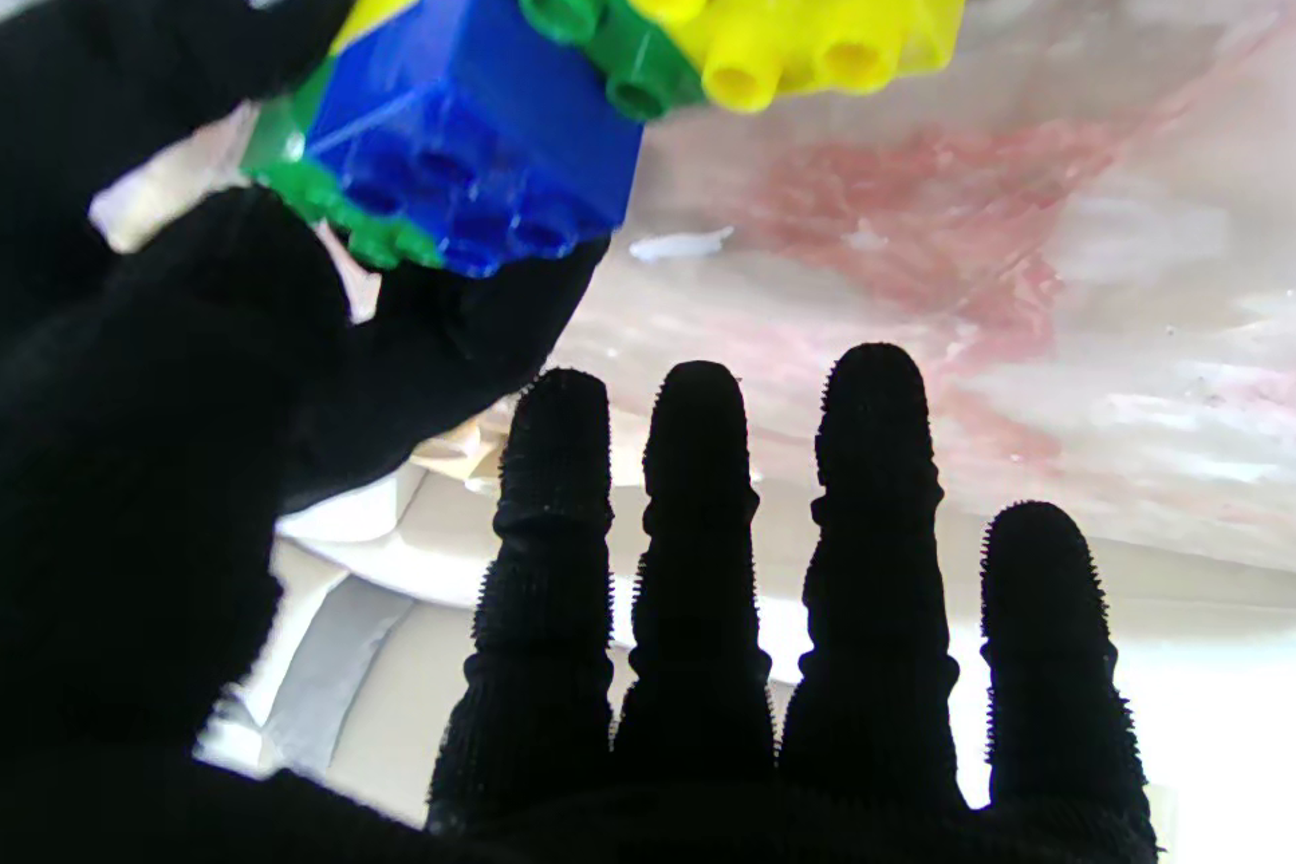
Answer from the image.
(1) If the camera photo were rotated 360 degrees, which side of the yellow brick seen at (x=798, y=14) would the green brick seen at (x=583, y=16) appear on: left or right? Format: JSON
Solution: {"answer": "left"}
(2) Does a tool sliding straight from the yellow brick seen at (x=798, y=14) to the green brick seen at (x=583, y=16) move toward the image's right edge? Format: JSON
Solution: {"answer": "no"}
